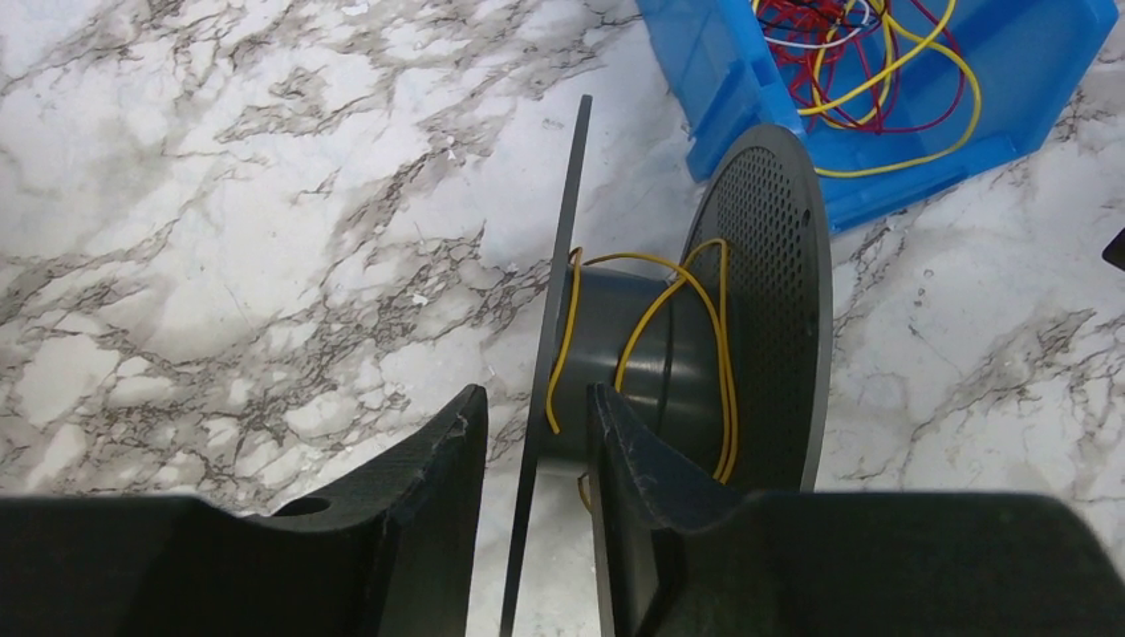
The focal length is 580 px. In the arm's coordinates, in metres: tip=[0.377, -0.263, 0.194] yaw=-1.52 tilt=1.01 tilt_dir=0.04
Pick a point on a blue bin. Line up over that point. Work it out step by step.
Blue bin: at (1028, 40)
Where the gripper would land: (540, 399)
Offset right in the picture ≈ 0.222 m
Offset up in the picture ≈ 0.163 m
Picture right, in the arm's axes = (cos(yaw), sin(yaw)) = (cos(-1.52), sin(-1.52)) = (0.051, -0.999)
Picture up, in the arm's axes = (-sin(yaw), cos(yaw)) = (0.999, 0.051)
Move = offset right · picture right + offset up · picture up = 0.222 · (0.051, -0.999) + 0.163 · (0.999, 0.051) = (0.174, -0.213) m
Goal = tip + move = (0.377, -0.263) + (0.174, -0.213) = (0.551, -0.476) m
Distance to move = √(0.174² + (-0.213)²) = 0.275 m
Lined up before the move (within 0.02 m)? 0.275 ≥ 0.02, so no
